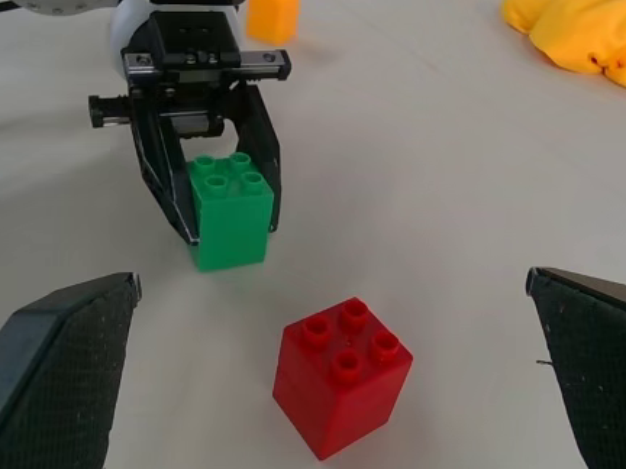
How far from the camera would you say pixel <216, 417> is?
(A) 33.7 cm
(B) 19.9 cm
B
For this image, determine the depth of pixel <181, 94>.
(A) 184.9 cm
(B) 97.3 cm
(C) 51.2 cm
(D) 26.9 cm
D
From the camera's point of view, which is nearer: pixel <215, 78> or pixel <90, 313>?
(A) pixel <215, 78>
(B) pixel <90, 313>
B
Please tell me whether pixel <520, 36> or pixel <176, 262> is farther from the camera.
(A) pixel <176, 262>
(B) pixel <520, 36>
B
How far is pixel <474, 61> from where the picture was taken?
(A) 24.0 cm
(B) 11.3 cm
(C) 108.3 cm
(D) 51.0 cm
D
